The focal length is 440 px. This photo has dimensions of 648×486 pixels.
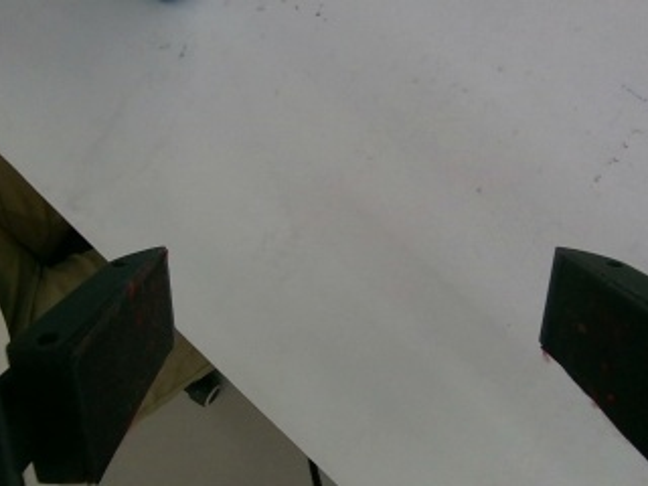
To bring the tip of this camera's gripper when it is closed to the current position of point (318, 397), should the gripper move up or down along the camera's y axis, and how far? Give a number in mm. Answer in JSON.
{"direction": "down", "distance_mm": 82}

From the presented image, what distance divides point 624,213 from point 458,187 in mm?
88

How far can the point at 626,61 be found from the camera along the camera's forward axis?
0.242 m

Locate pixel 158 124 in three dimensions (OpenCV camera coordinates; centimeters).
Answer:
(-10.5, -7.5, 27.6)

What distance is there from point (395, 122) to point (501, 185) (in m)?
0.069

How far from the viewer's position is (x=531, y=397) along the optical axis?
23.9 centimetres

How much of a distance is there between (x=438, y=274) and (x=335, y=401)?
94mm

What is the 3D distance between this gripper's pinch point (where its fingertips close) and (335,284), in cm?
14.5

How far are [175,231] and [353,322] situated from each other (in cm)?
12.3

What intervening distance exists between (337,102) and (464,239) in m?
0.109

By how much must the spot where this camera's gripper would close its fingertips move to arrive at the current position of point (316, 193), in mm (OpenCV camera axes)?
(-11, -38, 148)

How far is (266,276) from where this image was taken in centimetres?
26.2

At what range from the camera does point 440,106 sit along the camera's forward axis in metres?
0.254

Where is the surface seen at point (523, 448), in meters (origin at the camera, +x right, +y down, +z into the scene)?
(0.108, 0.111, 0.238)

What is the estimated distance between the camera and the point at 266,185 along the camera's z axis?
265 mm

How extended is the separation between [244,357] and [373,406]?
8.1cm

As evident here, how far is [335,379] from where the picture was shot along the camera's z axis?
254mm

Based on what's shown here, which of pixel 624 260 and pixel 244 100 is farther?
pixel 244 100

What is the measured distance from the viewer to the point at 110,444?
0.235 ft

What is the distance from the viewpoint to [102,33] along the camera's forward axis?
0.285 m

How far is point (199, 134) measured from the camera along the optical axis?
0.893ft

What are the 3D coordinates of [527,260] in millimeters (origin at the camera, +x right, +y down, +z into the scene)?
(112, 10, 243)

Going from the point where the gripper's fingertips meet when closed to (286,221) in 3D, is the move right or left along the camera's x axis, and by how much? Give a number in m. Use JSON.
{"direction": "left", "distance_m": 0.029}

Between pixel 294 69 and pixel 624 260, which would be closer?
pixel 624 260
